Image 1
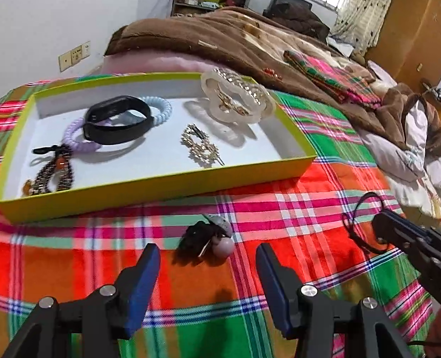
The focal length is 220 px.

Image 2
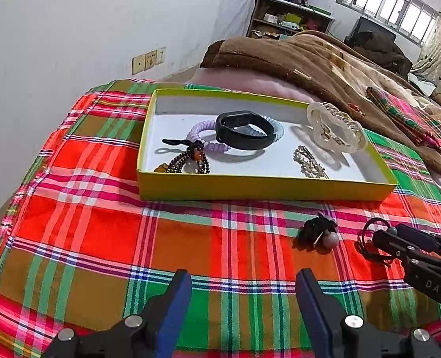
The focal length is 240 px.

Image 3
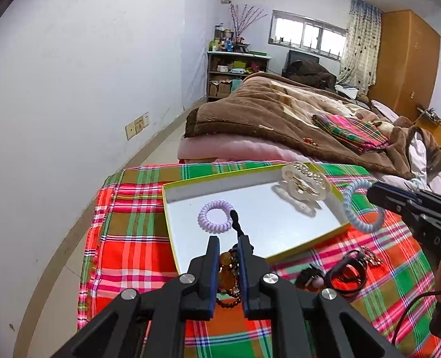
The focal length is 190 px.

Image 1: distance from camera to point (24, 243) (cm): 10.5
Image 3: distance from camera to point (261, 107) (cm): 61.4
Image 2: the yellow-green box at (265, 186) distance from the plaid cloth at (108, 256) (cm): 13.7
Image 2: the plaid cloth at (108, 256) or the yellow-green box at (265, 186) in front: plaid cloth
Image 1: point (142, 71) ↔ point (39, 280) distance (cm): 40.6
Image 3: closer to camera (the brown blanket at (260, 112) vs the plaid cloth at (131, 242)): plaid cloth
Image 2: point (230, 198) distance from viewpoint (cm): 21.0
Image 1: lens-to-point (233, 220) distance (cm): 16.7
